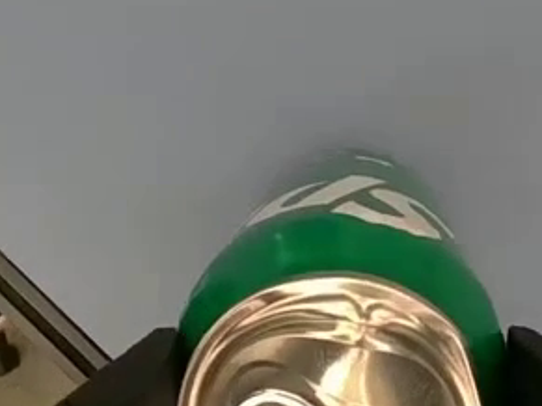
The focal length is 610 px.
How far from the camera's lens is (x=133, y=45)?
0.665 feet

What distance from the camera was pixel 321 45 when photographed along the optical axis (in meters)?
0.195

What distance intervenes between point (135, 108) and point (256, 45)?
0.046 meters

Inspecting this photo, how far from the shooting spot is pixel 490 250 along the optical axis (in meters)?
0.202

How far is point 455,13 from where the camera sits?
7.41 inches

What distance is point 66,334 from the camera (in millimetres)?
230

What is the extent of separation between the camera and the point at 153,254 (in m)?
0.218

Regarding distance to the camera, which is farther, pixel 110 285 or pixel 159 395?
pixel 110 285

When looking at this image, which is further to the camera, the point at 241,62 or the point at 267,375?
the point at 241,62

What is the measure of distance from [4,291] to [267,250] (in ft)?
0.552

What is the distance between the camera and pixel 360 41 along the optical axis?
193 mm

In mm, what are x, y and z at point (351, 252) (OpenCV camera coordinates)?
(12, 8, 93)

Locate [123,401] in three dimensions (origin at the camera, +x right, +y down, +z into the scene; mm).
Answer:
(-18, 25, 73)

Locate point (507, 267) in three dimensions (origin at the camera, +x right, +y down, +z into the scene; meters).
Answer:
(0.080, 0.022, 0.203)

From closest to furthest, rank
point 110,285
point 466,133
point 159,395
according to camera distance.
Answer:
point 159,395 → point 466,133 → point 110,285

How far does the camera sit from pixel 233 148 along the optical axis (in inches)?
8.10

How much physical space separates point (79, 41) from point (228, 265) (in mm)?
135

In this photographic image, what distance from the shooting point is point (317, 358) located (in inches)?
3.41

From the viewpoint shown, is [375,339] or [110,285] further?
[110,285]

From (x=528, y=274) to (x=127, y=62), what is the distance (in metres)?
0.152

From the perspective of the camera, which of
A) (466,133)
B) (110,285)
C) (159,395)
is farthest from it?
(110,285)

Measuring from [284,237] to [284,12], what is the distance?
116mm

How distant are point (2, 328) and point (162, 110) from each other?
0.108 meters
